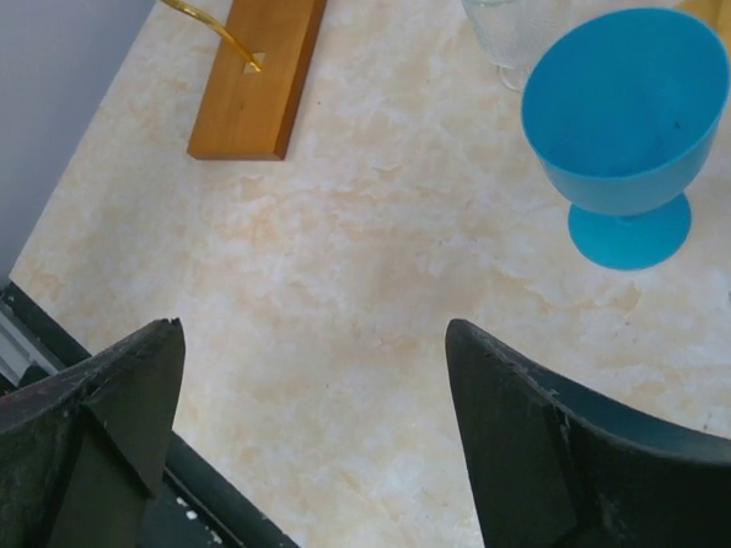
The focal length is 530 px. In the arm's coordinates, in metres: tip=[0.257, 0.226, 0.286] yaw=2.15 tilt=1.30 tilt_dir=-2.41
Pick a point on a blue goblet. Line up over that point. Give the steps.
Blue goblet: at (625, 93)
Going straight down, the gripper lands at: (501, 416)
Gap right in the picture ≈ 0.107 m
Gap up in the picture ≈ 0.149 m
Picture right, in the arm's axes = (cos(yaw), sin(yaw)) = (cos(2.15), sin(2.15)) = (-0.547, 0.837)
Picture up, in the arm's axes = (-sin(yaw), cos(yaw)) = (-0.837, -0.547)
Move = gap right * picture right + gap up * picture up = 0.107 * (-0.547, 0.837) + 0.149 * (-0.837, -0.547) = (-0.183, 0.008) m
Goal = tip + move = (0.257, 0.226) + (-0.183, 0.008) = (0.074, 0.234) m
Length of the move = sqrt((-0.183)^2 + 0.008^2) = 0.183 m
Lined up already (within 0.02 m)? 0.183 >= 0.02, so no
